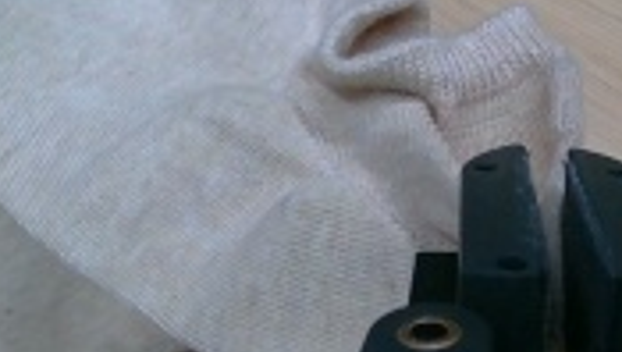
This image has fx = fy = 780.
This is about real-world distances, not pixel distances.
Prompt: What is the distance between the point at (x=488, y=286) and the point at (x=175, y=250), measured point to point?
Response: 5.8 centimeters or so.

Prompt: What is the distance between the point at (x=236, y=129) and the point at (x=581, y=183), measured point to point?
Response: 5.7 centimeters or so.

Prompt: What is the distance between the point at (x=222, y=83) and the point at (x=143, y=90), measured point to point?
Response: 1.4 centimeters or so.

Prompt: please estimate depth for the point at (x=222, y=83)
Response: I'd say 14.0 centimeters.

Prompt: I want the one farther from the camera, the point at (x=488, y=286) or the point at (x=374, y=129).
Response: The point at (x=374, y=129) is more distant.

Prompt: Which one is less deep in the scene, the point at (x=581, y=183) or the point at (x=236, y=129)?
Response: Going with the point at (x=581, y=183).

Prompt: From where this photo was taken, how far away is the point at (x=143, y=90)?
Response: 14.4 centimeters.

